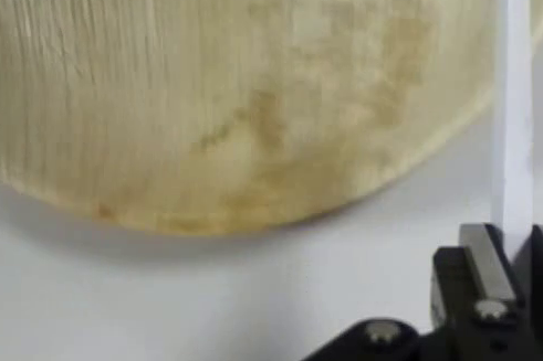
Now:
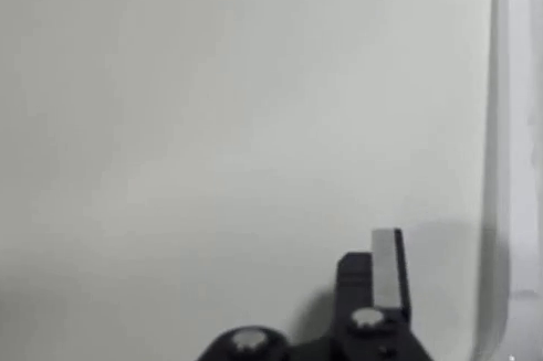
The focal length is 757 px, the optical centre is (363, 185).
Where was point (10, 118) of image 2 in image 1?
[261, 349]
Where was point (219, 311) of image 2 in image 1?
out of view
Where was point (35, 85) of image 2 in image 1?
[281, 333]
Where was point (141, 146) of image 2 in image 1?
out of view
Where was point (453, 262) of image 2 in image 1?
out of view
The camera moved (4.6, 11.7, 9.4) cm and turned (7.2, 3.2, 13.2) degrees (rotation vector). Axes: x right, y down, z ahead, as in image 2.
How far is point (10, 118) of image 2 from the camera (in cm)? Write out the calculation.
Match in image 1: (261, 349)
Lens distortion: small
With the camera's turn undone = (261, 349) rotated by (-7.2, -3.2, -13.2) degrees = (267, 478)
Disparity in y = 478 - 118 = 360 px
Pixels from centre = 478 - 185 = 293 px
Depth = (focal length × move down - pixels from centre × move ahead) / disparity = (757 × 11.7 - 293 × 9.4) / 360 = (8856.9 - 2754.2) / 360 = 6102.7 / 360 = 17.0 cm
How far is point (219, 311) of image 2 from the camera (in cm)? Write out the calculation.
Match in image 1: out of view, so can't triangulate
Estimated depth ≈ 17.0 cm
